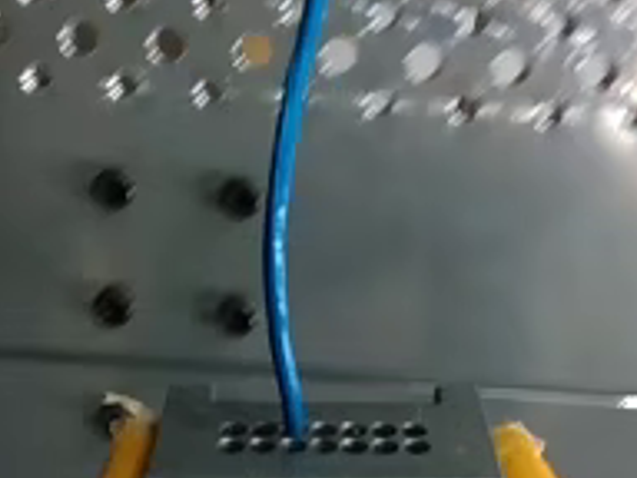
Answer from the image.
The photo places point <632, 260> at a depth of 24.4 centimetres.
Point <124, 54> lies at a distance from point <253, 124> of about 3.4 centimetres.
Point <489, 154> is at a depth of 23.9 centimetres.
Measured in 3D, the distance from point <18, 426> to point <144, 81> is 9.4 centimetres.
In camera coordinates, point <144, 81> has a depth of 23.5 centimetres.
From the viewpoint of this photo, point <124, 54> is 23.4 centimetres away.
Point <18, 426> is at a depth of 25.3 centimetres.
